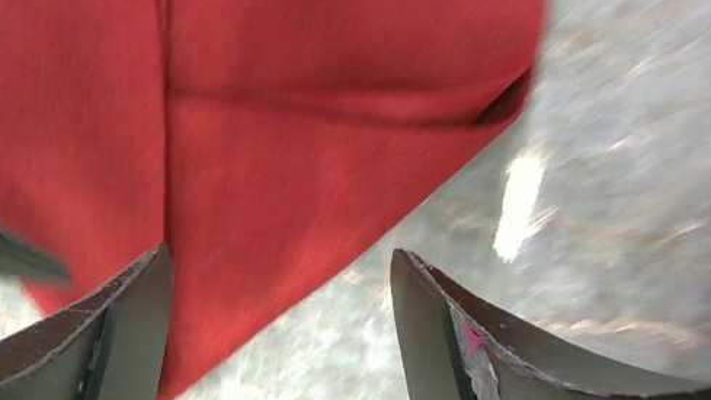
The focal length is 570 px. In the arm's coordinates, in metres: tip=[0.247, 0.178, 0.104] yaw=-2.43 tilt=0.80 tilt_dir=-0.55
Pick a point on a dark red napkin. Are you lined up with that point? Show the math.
Dark red napkin: at (224, 47)
Spot straight below the gripper: (342, 215)
Error right in the picture ≈ -0.053 m
Error up in the picture ≈ 0.068 m
Picture right, in the arm's axes = (cos(yaw), sin(yaw)) = (cos(-2.43), sin(-2.43)) = (-0.757, -0.653)
Picture up, in the arm's axes = (-sin(yaw), cos(yaw)) = (0.653, -0.757)
Move = error right × picture right + error up × picture up = -0.053 × (-0.757, -0.653) + 0.068 × (0.653, -0.757) = (0.085, -0.017) m
Goal = tip + move = (0.247, 0.178) + (0.085, -0.017) = (0.332, 0.161) m
Distance to move = √(0.085² + (-0.017)²) = 0.087 m
Lined up (within 0.02 m)? 0.087 ≥ 0.02, so no
